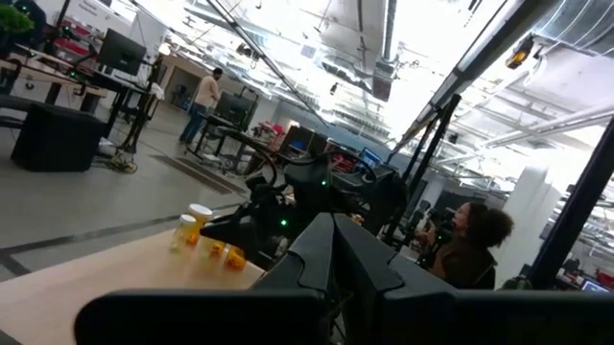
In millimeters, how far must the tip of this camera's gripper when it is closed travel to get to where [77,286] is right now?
386

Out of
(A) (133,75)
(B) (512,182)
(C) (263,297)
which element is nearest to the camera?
(C) (263,297)

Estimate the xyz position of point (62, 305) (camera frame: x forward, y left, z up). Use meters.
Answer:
(0.321, 0.257, -0.136)

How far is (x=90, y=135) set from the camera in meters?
3.061

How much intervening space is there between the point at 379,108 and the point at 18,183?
4.498 meters

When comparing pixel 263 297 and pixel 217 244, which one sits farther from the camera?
pixel 217 244

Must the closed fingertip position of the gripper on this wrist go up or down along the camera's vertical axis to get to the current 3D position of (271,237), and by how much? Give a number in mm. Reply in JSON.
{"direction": "down", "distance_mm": 80}

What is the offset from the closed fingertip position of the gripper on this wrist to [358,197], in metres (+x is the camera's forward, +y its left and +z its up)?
(0.356, -0.063, -0.015)

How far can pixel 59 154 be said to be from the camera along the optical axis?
9.354 feet

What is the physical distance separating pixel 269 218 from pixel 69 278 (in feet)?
0.844

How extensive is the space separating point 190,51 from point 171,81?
0.645 m

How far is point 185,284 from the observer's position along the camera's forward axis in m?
0.449

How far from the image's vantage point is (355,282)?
76 mm

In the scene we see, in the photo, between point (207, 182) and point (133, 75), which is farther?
point (207, 182)

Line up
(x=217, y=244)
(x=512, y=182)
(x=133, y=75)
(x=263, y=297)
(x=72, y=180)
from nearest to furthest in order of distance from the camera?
(x=263, y=297) → (x=217, y=244) → (x=72, y=180) → (x=133, y=75) → (x=512, y=182)

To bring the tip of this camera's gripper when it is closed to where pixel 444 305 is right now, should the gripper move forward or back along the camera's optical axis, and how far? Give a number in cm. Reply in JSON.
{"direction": "back", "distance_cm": 7.1}

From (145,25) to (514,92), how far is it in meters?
4.609

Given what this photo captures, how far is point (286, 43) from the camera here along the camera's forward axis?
5187mm

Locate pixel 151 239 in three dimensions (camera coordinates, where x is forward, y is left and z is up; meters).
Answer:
(0.529, 0.271, -0.110)

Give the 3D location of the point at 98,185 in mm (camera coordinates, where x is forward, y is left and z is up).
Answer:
(3054, 2091, -102)

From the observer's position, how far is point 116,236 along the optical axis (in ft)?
7.751

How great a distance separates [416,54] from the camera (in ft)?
12.634

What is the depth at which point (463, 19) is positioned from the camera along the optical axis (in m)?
2.825

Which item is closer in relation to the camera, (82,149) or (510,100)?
(82,149)

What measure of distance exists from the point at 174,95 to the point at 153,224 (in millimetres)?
3337

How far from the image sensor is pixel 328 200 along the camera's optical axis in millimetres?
467

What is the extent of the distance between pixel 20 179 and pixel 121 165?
1.310m
